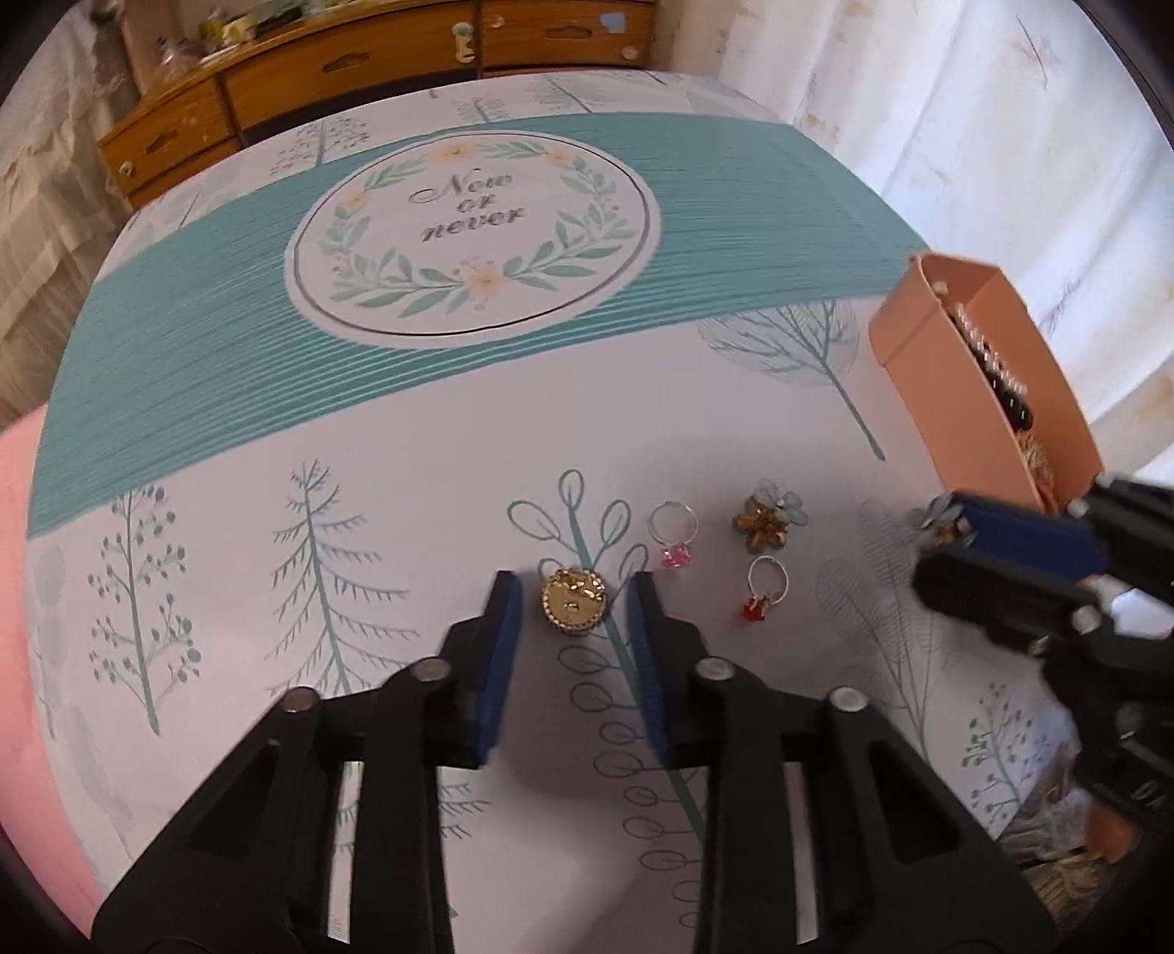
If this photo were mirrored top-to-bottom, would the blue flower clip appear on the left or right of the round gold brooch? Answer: right
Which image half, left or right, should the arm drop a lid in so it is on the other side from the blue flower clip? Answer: left
